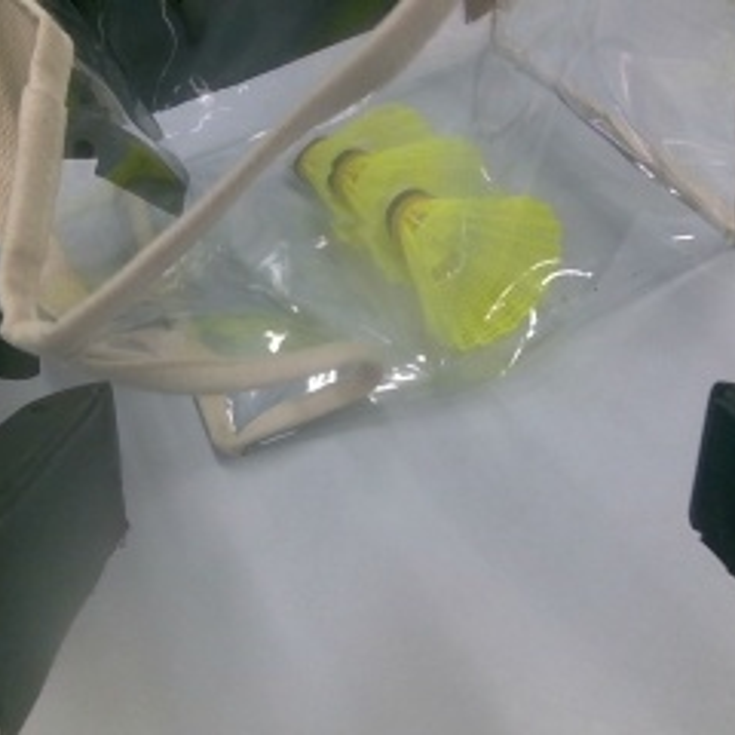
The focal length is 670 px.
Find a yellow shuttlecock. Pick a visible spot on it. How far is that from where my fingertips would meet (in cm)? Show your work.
Where the fingertips would meet: pixel (398, 405), depth ≈ 11.2 cm
Yellow shuttlecock: pixel (479, 243), depth ≈ 24.5 cm
Ahead = object depth - fingertip depth = 24.5 - 11.2 = 13.3 cm
Right of the fingertips ≈ 4.0 cm
Down from the fingertips ≈ -5.2 cm
Total distance = √(ahead² + right² + down²) = √(13.3² + 4.0² + (-5.2)²) = 14.8 cm
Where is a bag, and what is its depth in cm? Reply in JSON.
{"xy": [267, 298], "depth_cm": 30.7}
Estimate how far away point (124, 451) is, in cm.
27.5
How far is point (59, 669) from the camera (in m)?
0.227
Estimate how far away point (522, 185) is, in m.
0.327
